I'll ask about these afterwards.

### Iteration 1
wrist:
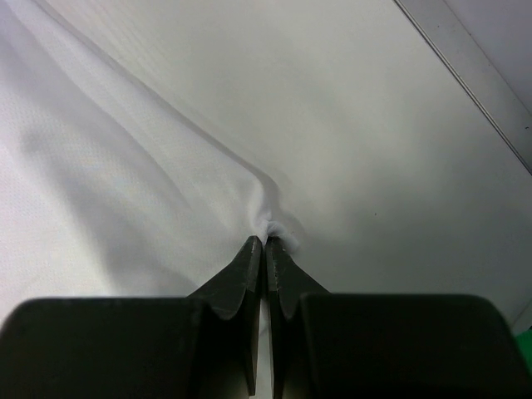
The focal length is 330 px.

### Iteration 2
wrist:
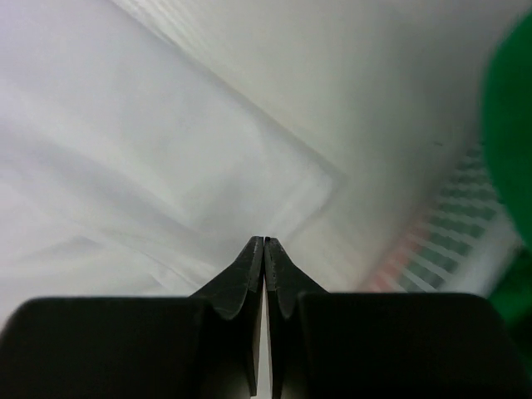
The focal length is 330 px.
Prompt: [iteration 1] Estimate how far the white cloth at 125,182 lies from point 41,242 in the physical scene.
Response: about 4.6 centimetres

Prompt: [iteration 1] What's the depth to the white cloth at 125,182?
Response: about 14.4 centimetres

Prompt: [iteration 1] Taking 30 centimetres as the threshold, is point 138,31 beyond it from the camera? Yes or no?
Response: no

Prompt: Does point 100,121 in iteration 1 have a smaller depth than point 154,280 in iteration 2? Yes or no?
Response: yes

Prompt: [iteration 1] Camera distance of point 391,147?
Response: about 15.7 centimetres

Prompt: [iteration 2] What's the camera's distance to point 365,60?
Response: about 22.1 centimetres

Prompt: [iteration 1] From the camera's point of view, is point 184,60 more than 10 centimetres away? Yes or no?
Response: yes

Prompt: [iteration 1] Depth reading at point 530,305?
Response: about 16.5 centimetres

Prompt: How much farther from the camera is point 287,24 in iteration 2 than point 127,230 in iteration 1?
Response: 6.0 centimetres

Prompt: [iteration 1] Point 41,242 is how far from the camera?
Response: about 14.4 centimetres

